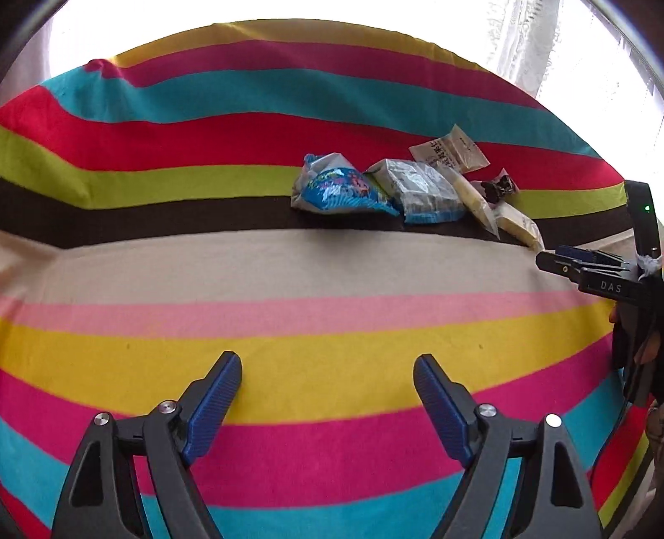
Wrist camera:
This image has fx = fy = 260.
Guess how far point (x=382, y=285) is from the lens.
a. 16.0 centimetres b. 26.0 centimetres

a

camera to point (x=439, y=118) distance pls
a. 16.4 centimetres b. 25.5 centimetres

b

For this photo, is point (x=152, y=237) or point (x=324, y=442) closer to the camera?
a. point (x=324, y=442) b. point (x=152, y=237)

a

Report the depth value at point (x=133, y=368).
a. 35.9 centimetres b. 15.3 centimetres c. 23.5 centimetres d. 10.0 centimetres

d

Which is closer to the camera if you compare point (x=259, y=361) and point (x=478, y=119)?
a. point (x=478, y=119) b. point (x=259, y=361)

b

